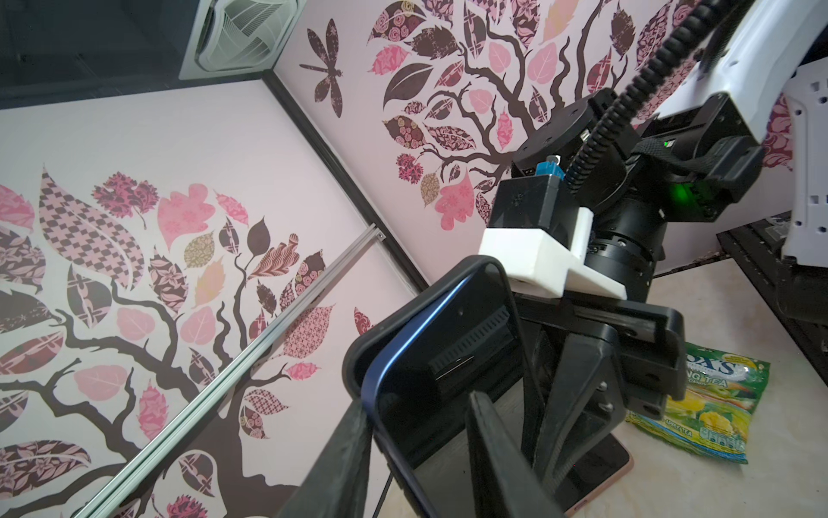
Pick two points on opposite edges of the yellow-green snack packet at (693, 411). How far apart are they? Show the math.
Actual size ≈ 14.7 cm
Endpoints: (684, 449), (710, 348)
Size in pixels = √((710 − 684)² + (449 − 348)²) = 104 px
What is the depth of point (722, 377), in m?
0.40
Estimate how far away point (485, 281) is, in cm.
11.4
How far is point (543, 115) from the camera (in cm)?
63.2
